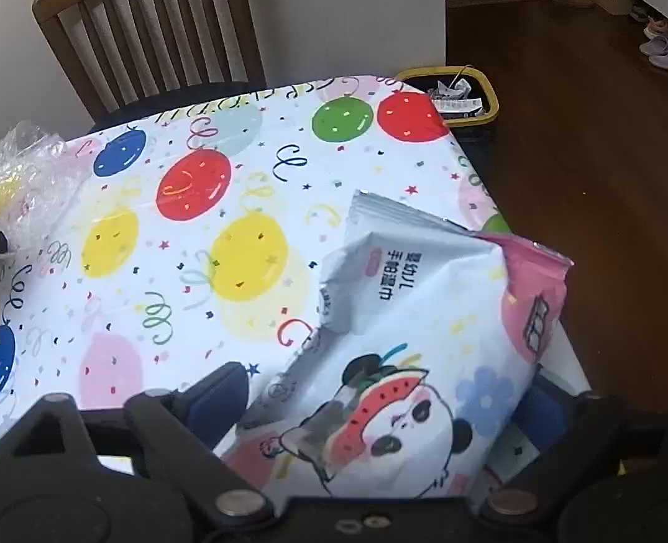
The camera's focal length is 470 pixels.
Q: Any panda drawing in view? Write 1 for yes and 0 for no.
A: 1
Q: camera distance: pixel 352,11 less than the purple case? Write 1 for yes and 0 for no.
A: No purple case in view, so I can't say.
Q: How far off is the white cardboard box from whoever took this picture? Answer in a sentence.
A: I can't answer that: there isn't a white cardboard box in the photo.
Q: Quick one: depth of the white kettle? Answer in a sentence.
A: I can't spot any white kettle.
